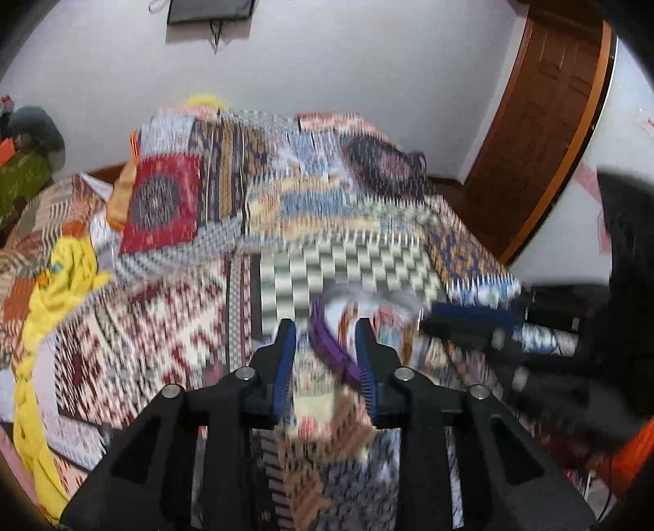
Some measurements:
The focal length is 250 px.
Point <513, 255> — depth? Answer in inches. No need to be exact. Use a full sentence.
Seen from the camera, point <513, 255> lies at a depth of 41 in.
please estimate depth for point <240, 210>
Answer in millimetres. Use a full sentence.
From the viewpoint of this photo, point <240, 210> is 408 mm away.
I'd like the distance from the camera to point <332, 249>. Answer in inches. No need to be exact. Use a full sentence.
Point <332, 249> is at a depth of 10 in.
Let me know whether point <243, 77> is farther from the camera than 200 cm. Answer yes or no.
no
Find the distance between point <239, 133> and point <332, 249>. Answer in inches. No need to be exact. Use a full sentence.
Measured point to point, point <239, 133> and point <332, 249> are 16 in apart.
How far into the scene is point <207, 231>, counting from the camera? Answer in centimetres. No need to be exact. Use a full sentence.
The distance from the camera to point <207, 231> is 38 cm.
